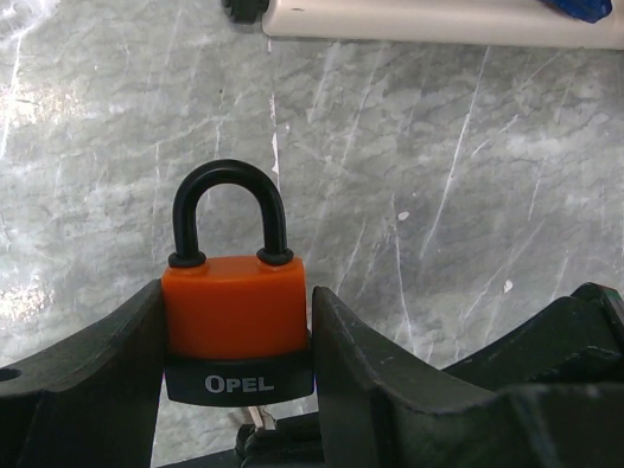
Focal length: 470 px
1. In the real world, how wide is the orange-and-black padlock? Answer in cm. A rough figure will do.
4 cm
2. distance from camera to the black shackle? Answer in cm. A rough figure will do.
13 cm
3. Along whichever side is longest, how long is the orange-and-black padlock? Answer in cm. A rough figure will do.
7 cm
